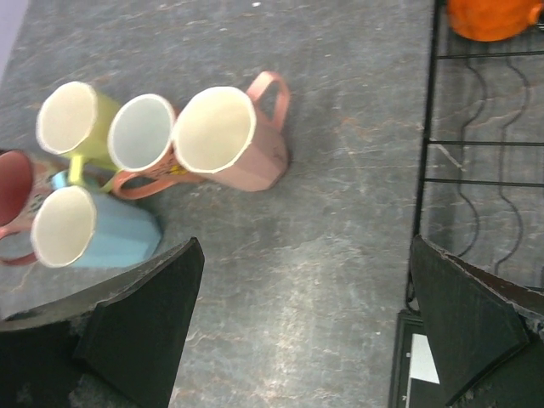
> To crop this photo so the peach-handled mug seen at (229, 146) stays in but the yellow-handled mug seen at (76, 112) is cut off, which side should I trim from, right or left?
left
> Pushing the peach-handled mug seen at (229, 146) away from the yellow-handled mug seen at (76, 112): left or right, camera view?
right
